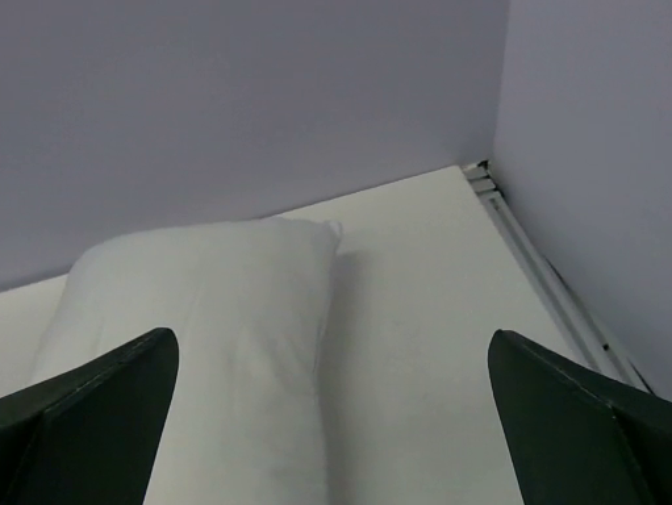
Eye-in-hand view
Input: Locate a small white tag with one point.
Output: I can't find the small white tag in this picture.
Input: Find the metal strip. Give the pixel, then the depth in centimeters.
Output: (541, 268), 68 cm
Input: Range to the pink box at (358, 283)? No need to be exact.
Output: I can't spot any pink box.
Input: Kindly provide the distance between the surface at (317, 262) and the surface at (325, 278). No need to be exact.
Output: 2 cm
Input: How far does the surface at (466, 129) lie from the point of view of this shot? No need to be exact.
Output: 75 cm
